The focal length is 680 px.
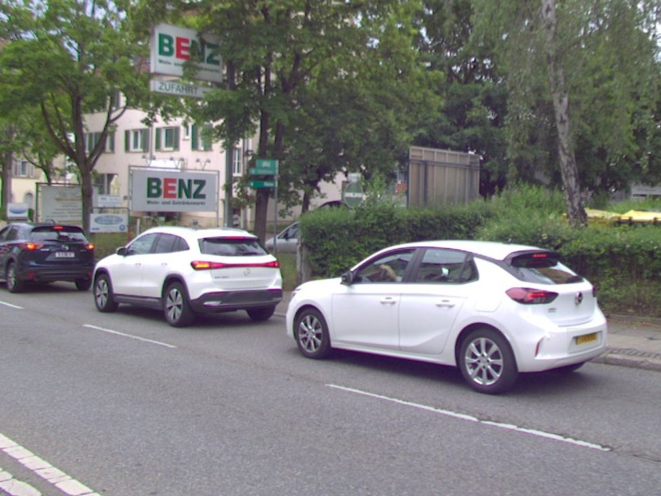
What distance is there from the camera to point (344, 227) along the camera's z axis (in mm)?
15643

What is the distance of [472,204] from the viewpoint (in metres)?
19.7

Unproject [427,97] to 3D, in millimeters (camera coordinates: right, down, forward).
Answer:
(2963, -4430, 20292)

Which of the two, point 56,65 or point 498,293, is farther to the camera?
point 56,65

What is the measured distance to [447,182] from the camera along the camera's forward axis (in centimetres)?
2156

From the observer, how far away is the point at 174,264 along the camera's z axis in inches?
439

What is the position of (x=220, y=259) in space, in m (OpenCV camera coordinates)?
(-1.73, 0.17, 10.92)

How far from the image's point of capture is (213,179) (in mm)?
34999

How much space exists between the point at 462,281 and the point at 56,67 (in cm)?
1902

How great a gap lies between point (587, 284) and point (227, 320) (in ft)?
22.3

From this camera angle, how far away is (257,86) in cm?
1831

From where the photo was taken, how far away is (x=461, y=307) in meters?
6.66

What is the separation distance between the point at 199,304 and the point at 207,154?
99.4 feet

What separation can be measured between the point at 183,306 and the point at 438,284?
521cm

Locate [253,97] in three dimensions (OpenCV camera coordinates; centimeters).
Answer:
(-204, -394, 1818)

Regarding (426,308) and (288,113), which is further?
(288,113)

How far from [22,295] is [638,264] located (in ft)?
43.2

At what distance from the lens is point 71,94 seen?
1009 inches

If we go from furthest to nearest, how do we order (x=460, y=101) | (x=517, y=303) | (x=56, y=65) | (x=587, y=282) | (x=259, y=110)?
1. (x=460, y=101)
2. (x=56, y=65)
3. (x=259, y=110)
4. (x=587, y=282)
5. (x=517, y=303)

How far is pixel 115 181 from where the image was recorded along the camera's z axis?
41.1m

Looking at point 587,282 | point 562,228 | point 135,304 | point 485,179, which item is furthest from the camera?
point 485,179

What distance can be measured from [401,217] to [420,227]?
123 cm

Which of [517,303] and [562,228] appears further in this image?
[562,228]
